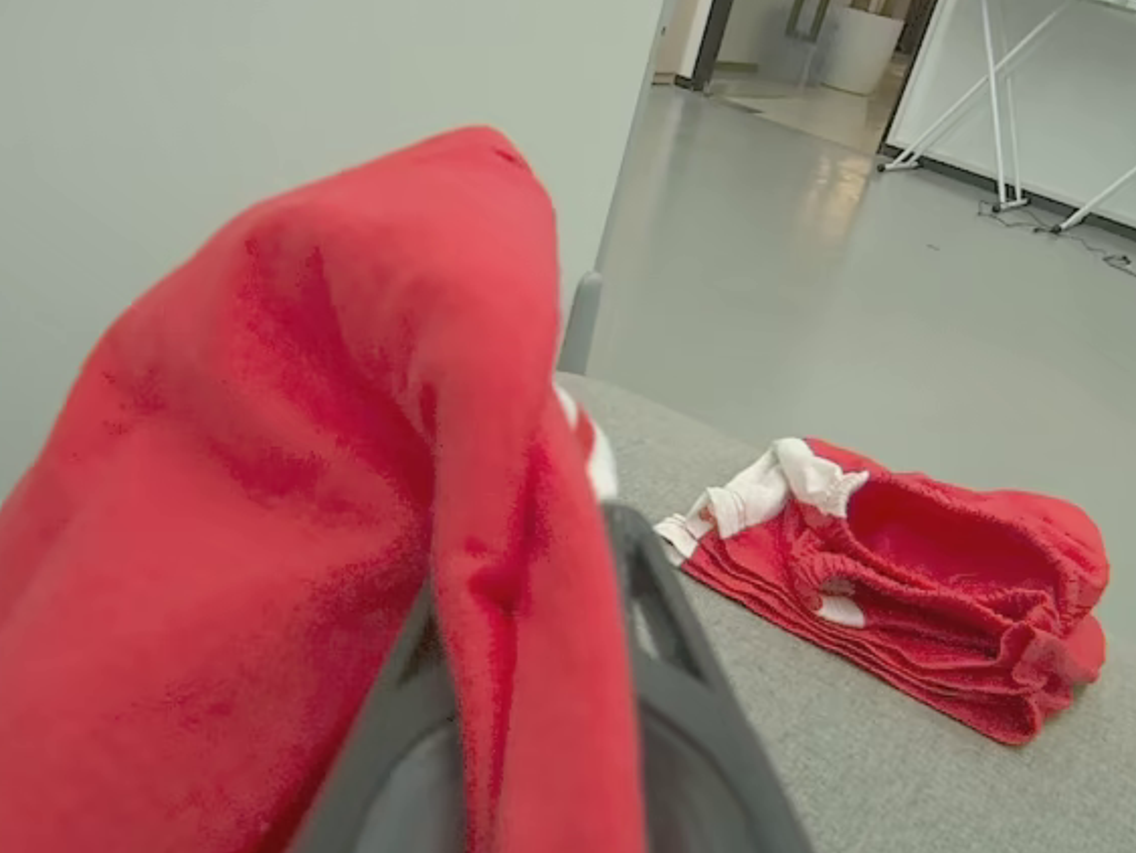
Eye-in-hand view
The real-world width of the cloth at (936, 579) is close to 78 mm.
The cloth at (936, 579) lies at roughly 381 mm from the camera.
The longest measurement of the cloth at (936, 579) is around 158 mm.
